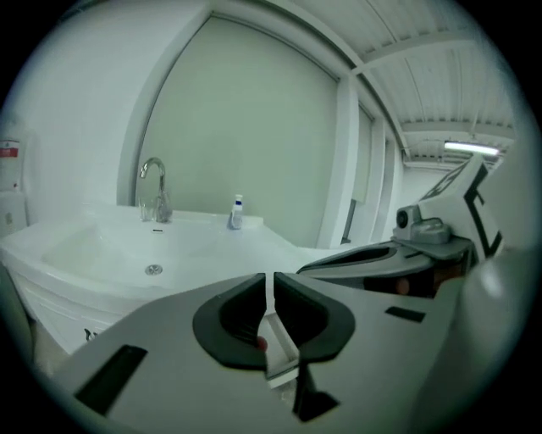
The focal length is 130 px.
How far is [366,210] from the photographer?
5.018ft

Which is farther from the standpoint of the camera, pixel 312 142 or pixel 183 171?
pixel 312 142

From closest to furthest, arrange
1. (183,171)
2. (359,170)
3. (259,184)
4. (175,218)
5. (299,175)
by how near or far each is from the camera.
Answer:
(175,218), (183,171), (259,184), (299,175), (359,170)

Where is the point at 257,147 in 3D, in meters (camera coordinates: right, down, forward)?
(-0.071, -0.433, 0.761)

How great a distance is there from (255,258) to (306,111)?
114.3 cm

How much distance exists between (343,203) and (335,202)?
0.238ft

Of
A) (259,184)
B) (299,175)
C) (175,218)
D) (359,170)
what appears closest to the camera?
(175,218)

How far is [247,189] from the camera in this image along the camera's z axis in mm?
794

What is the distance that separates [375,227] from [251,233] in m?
2.453

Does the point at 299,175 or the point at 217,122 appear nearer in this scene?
the point at 217,122

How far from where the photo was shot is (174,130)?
0.523 m

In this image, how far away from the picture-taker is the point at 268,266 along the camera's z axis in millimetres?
303

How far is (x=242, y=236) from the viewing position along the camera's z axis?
1.664 ft

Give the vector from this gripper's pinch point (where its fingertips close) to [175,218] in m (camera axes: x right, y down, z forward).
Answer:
(-0.421, -0.037, 0.383)

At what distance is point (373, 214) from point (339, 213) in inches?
34.75

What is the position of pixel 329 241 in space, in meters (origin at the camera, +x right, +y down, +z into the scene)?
(0.557, 0.248, 1.109)

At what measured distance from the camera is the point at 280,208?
933mm

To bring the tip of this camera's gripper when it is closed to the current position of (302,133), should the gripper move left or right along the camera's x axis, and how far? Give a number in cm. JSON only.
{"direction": "right", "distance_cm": 25.6}

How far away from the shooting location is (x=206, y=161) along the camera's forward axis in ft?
2.117

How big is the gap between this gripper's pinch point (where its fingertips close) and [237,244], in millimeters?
332

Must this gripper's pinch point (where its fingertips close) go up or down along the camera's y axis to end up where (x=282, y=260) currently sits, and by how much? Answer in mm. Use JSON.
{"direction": "down", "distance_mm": 74}

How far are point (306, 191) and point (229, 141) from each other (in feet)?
2.212

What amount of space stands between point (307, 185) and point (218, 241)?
0.834 metres

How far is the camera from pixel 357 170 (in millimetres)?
1335

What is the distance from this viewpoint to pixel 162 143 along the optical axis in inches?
20.07

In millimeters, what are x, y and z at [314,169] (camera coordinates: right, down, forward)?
(383, -382, 1005)
